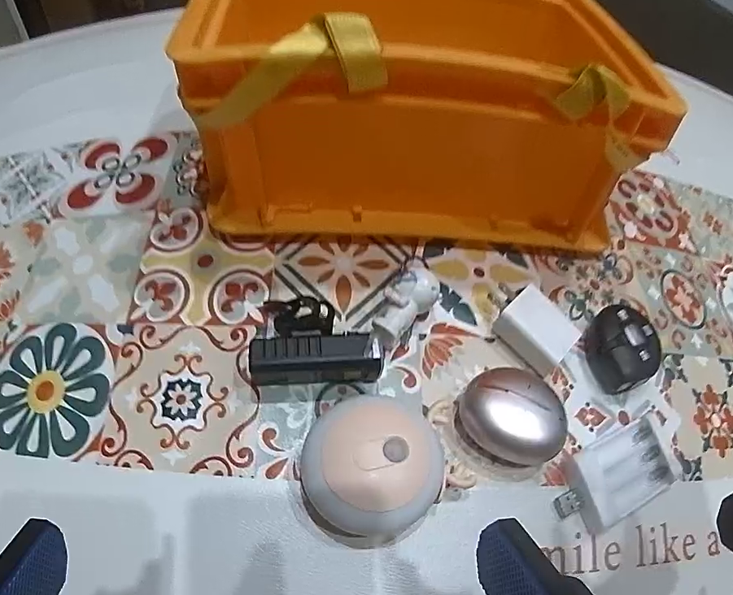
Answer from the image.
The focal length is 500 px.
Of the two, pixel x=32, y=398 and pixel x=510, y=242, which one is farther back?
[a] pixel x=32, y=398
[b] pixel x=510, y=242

[b]

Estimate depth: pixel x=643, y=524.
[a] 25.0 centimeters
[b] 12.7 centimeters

[a]

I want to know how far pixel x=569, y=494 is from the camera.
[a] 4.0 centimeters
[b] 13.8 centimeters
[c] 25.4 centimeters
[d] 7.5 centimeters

[c]

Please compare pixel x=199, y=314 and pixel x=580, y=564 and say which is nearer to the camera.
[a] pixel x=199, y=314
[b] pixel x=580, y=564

[b]

